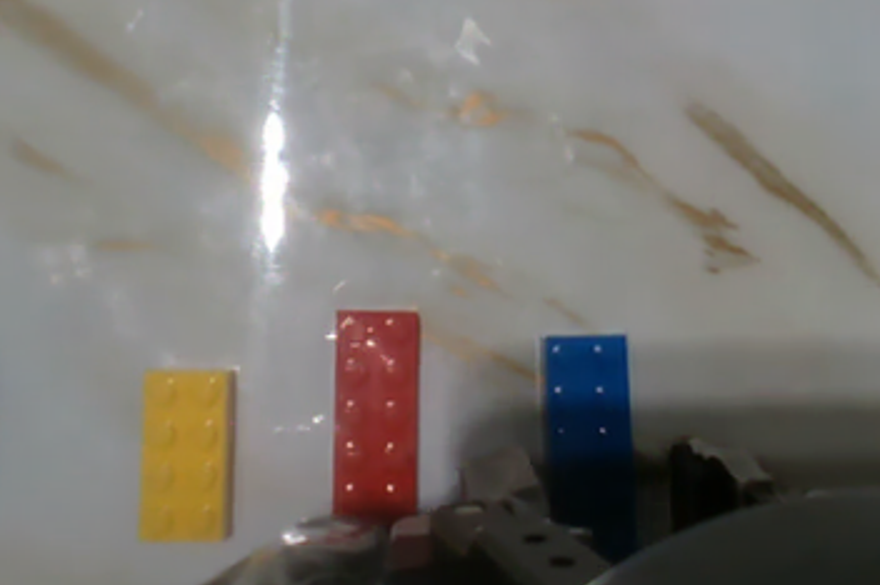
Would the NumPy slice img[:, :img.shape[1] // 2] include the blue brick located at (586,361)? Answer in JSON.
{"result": "no"}
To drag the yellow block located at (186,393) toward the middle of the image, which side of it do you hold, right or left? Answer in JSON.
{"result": "right"}
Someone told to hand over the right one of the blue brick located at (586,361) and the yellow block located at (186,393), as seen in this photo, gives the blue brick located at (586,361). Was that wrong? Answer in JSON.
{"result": "no"}
